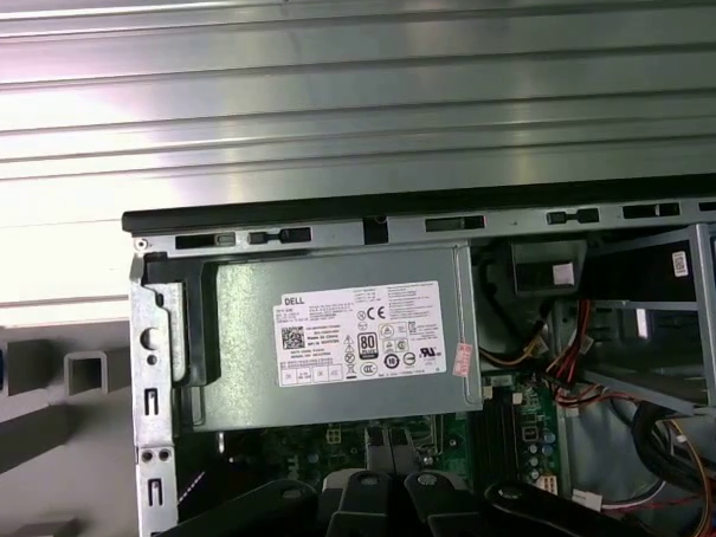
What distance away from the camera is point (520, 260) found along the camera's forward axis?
22.2cm

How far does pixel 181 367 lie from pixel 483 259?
0.248m

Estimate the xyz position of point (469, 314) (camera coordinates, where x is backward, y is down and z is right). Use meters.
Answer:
(-0.218, 0.021, 0.052)

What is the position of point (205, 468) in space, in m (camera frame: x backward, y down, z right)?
(-0.271, 0.117, -0.089)

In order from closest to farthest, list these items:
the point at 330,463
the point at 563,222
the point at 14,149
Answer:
the point at 563,222 < the point at 330,463 < the point at 14,149

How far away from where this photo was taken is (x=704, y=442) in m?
0.374

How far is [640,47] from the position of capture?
0.395 metres

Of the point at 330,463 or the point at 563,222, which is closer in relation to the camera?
the point at 563,222

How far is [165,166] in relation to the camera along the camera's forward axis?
15.01 inches

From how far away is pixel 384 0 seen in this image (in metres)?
0.393

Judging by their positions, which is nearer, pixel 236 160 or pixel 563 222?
pixel 563 222

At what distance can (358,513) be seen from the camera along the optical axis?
0.091 meters

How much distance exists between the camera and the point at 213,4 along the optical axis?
0.391 meters

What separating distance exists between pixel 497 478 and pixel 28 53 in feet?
1.662

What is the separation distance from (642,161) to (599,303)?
15.6cm

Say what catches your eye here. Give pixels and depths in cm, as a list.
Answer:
- power-supply box (337, 336): 21.6 cm

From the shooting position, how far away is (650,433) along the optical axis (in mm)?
316

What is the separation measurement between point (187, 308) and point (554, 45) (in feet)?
1.212
